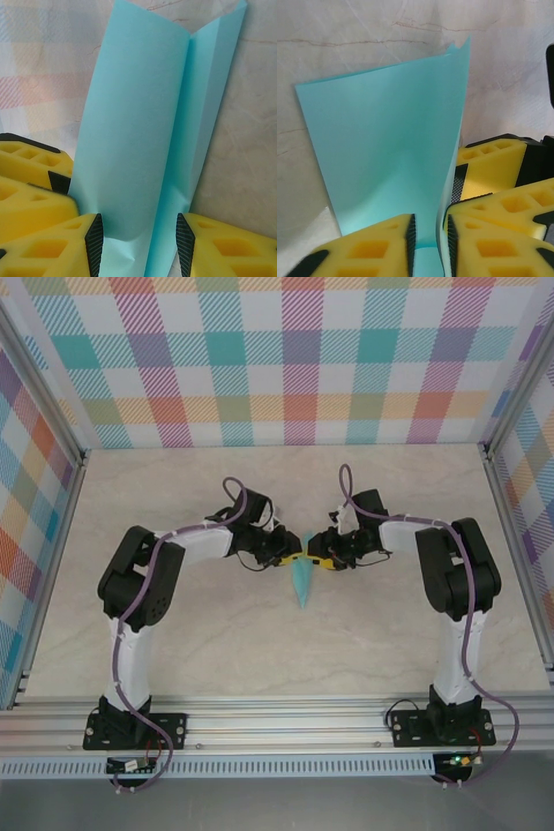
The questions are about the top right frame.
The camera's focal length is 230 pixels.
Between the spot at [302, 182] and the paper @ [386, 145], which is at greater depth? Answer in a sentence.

In terms of distance to the camera, between the spot at [302, 182] and the paper @ [386, 145] the larger belongs to the paper @ [386, 145].

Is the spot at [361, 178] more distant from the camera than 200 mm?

no

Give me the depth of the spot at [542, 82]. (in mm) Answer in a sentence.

From where the picture was taken, the spot at [542, 82] is about 252 mm away.

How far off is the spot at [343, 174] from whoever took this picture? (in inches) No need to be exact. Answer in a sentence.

The distance between the lens and the spot at [343, 174] is 4 in.

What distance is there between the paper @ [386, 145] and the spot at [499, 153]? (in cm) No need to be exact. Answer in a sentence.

The Euclidean distance from the paper @ [386, 145] to the spot at [499, 153] measures 7 cm.

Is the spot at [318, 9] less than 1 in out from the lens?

no

